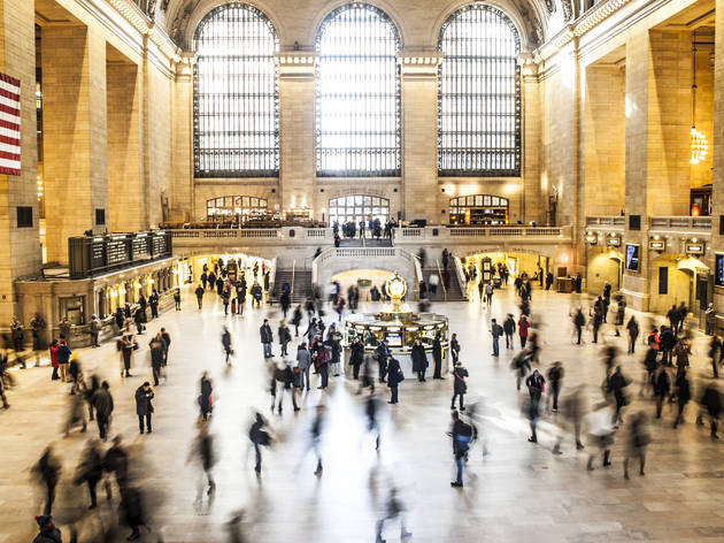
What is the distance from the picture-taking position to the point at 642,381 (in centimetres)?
1612

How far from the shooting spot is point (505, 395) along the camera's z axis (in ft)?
50.9

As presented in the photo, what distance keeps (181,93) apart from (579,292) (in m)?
25.8

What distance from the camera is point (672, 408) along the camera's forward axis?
47.4 feet

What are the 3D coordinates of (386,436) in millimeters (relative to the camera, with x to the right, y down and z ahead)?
(441, 2945, 12680)

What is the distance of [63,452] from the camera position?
39.1 feet

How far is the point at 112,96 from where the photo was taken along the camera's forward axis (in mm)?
34781

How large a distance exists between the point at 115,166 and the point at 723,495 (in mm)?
31764

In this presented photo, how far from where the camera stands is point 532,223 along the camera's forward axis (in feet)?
131

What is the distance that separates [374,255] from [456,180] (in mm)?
13014

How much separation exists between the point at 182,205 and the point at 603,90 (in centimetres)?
2485

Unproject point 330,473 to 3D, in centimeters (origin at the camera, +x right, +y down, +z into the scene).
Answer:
(-48, 309, 1088)

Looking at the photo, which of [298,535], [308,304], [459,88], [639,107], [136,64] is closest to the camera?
[298,535]

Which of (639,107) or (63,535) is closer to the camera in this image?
(63,535)

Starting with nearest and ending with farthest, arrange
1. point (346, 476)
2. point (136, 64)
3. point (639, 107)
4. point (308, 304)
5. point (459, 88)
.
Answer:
1. point (346, 476)
2. point (308, 304)
3. point (639, 107)
4. point (136, 64)
5. point (459, 88)

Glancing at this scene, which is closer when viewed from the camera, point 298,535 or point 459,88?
point 298,535

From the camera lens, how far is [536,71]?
43.0m

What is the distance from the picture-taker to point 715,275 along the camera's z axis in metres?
22.9

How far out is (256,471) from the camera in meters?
10.9

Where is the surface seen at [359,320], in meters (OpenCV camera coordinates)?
(-0.07, 1.22, 17.70)

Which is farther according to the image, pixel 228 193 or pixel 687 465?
pixel 228 193

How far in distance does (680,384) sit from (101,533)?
10055mm

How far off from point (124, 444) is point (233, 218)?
31988mm
